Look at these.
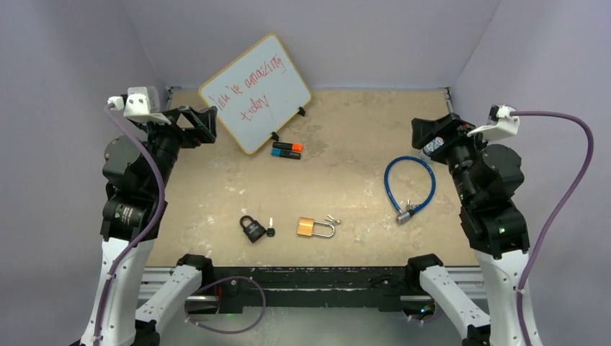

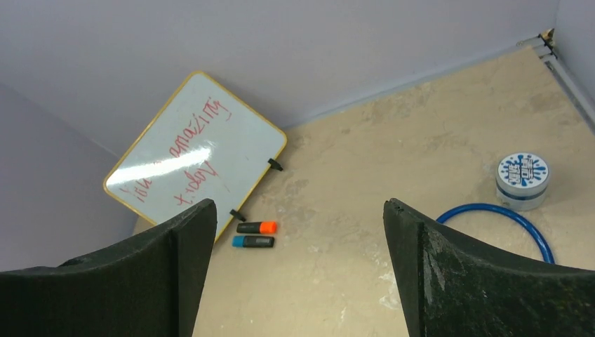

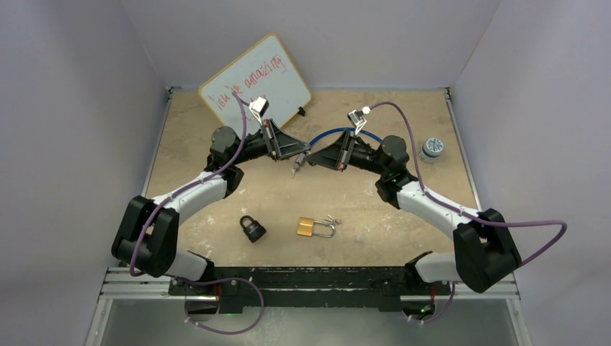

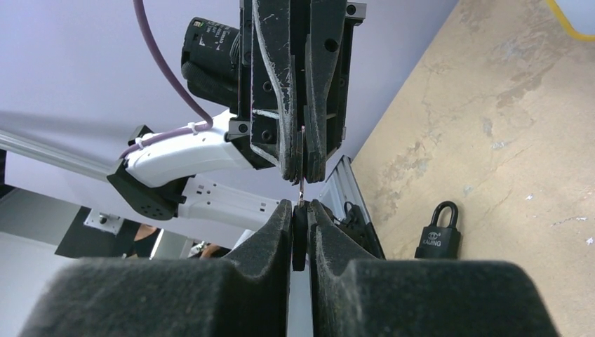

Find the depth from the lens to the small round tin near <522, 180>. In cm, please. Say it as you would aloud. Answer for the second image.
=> Forty-two centimetres.
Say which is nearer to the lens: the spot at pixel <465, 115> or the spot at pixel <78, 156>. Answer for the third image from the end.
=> The spot at pixel <465, 115>.
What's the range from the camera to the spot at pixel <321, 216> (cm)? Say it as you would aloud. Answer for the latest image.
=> Twelve centimetres.
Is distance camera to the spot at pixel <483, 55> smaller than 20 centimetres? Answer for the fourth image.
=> No.
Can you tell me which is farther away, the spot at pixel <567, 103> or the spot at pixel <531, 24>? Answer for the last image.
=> The spot at pixel <531, 24>.
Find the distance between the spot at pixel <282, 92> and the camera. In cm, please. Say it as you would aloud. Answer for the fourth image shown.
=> Fourteen centimetres.
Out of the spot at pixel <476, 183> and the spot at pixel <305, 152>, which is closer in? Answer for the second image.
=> The spot at pixel <476, 183>.
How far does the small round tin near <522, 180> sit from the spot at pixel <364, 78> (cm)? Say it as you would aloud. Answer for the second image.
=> Forty-one centimetres.
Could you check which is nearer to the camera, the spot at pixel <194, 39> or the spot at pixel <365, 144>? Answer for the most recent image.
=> The spot at pixel <194, 39>.
